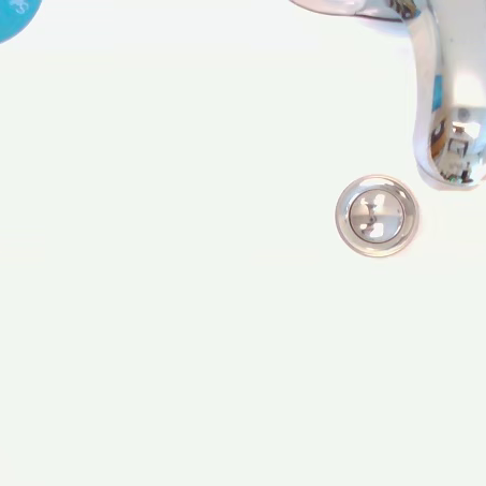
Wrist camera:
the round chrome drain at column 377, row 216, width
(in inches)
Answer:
roughly 2.3 inches
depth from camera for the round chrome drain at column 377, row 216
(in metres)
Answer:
The camera is 0.452 metres from the round chrome drain at column 377, row 216.
